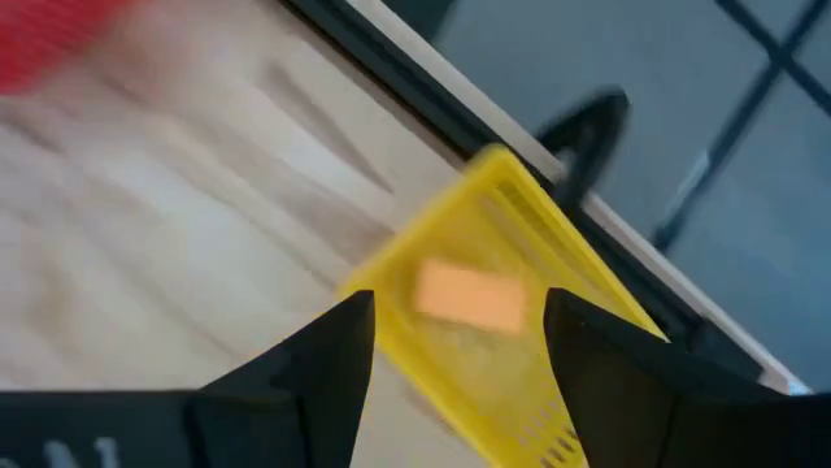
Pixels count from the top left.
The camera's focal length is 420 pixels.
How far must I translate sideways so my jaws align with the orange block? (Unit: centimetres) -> right 1.5 cm
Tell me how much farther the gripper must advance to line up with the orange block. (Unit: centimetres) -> roughly 10.8 cm
